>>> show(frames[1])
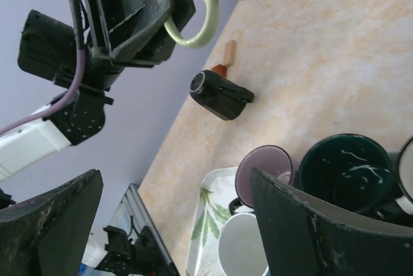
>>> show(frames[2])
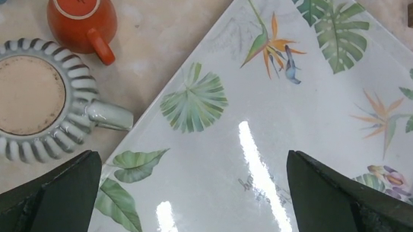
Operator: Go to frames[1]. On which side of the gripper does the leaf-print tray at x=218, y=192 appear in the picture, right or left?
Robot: Right.
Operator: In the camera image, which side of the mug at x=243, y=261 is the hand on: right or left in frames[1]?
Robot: Left.
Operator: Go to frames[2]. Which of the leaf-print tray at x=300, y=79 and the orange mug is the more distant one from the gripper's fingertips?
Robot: The leaf-print tray.
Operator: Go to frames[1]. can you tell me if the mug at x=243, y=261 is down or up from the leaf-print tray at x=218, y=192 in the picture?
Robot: Down.
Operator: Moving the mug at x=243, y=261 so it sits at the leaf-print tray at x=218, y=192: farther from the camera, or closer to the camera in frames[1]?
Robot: Farther.
